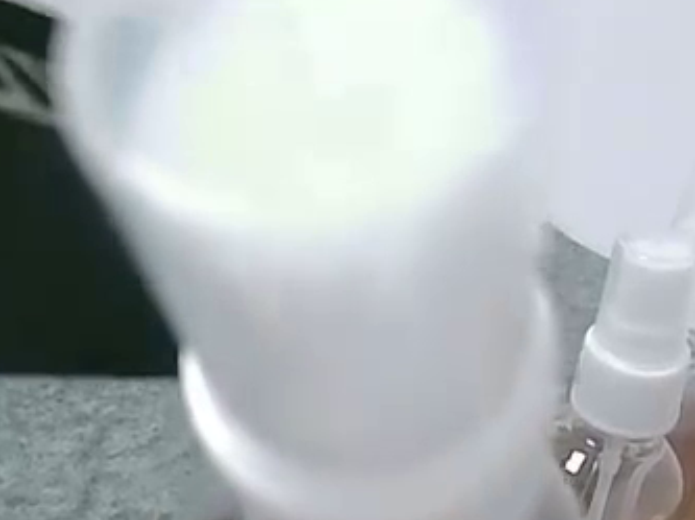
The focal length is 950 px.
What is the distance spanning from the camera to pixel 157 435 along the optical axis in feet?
1.029

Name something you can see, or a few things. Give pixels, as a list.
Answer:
- bottle (341,374)

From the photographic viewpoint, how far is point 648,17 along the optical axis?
1.603 feet

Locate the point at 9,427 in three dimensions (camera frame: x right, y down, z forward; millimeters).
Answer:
(-111, 55, 312)

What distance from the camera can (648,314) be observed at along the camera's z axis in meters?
0.213

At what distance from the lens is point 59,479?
11.54 inches

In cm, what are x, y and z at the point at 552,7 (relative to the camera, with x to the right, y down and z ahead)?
(10.9, -13.4, 51.7)

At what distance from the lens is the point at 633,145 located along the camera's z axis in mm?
513

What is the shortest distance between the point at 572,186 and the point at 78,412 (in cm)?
32.9

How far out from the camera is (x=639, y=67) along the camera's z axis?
0.499 meters

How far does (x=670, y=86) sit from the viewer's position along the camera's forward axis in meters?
0.490

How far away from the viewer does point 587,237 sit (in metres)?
0.547

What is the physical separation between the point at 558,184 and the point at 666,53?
0.316ft
